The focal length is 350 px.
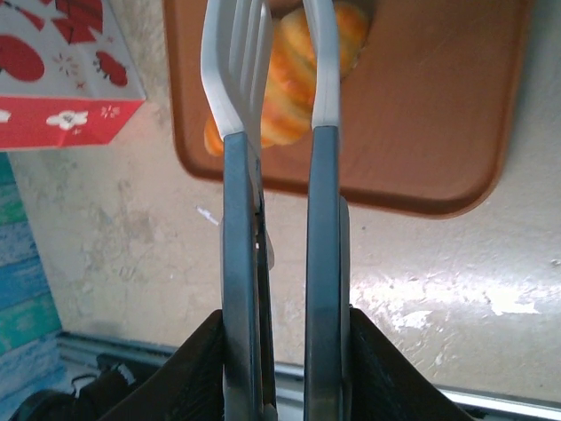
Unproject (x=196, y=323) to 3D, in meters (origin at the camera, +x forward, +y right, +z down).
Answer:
(0.397, -0.096, 0.129)

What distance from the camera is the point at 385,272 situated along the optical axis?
0.242 metres

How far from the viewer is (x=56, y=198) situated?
56.9 centimetres

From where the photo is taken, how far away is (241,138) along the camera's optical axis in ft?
0.321

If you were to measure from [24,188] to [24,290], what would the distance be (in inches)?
8.60

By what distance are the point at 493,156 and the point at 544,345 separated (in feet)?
0.360

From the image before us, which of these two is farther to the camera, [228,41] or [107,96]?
[107,96]

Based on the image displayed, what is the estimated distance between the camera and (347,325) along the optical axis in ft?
0.274

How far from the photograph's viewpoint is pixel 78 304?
2.006 ft

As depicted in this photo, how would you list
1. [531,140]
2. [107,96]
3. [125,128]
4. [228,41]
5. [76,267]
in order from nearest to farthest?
1. [228,41]
2. [531,140]
3. [107,96]
4. [125,128]
5. [76,267]

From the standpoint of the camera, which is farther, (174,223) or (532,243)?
(174,223)

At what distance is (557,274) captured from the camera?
0.595 feet

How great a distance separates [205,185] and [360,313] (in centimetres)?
27.1

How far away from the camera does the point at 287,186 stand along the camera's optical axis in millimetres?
270

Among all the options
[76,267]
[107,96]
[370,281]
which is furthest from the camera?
[76,267]

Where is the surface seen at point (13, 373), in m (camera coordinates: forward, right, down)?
(0.679, -0.522, 0.319)

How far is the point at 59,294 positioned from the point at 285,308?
1.837ft

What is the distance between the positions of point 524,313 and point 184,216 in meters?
0.299

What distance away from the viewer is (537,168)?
17.7cm

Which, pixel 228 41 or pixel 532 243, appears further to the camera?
pixel 532 243

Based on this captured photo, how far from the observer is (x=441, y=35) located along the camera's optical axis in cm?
18.7

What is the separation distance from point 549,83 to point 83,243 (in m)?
0.588

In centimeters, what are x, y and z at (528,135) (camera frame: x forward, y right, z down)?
(17.6, 12.7, -3.8)
